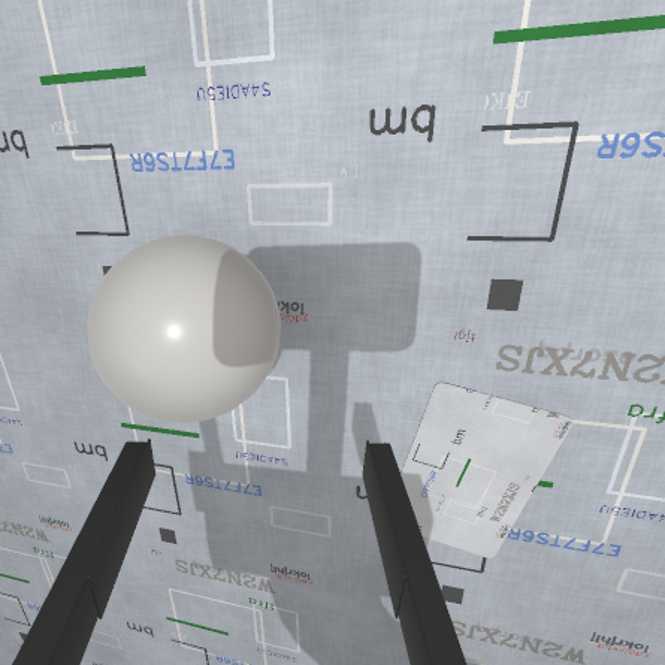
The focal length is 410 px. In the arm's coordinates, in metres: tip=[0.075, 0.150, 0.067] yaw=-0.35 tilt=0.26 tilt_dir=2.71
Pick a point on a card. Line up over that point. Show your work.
Card: pixel (477, 465)
Spot straight below the gripper: (302, 364)
Offset right in the picture ≈ 0.081 m
Offset up in the picture ≈ -0.038 m
Picture right, in the arm's axes = (cos(yaw), sin(yaw)) = (cos(-0.35), sin(-0.35)) = (0.939, -0.343)
Picture up, in the arm's axes = (-sin(yaw), cos(yaw)) = (0.343, 0.939)
Move = offset right × picture right + offset up × picture up = 0.081 × (0.939, -0.343) + (-0.038) × (0.343, 0.939) = (0.063, -0.063) m
New position = tip + move = (0.075, 0.150) + (0.063, -0.063) = (0.138, 0.087) m
Length of the move = √(0.063² + (-0.063)²) = 0.089 m
Lined up before moving (within 0.02 m)? 0.089 ≥ 0.02, so no
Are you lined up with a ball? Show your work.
Ball: pixel (184, 329)
Spot straight below the gripper: (302, 364)
Offset right in the picture ≈ -0.022 m
Offset up in the picture ≈ 0.040 m
Picture right, in the arm's axes = (cos(yaw), sin(yaw)) = (cos(-0.35), sin(-0.35)) = (0.939, -0.343)
Picture up, in the arm's axes = (-sin(yaw), cos(yaw)) = (0.343, 0.939)
Move = offset right × picture right + offset up × picture up = -0.022 × (0.939, -0.343) + 0.040 × (0.343, 0.939) = (-0.007, 0.045) m
New position = tip + move = (0.075, 0.150) + (-0.007, 0.045) = (0.068, 0.195) m
Length of the move = √((-0.007)² + 0.045²) = 0.046 m
Lined up (within 0.02 m)? 0.046 ≥ 0.02, so no
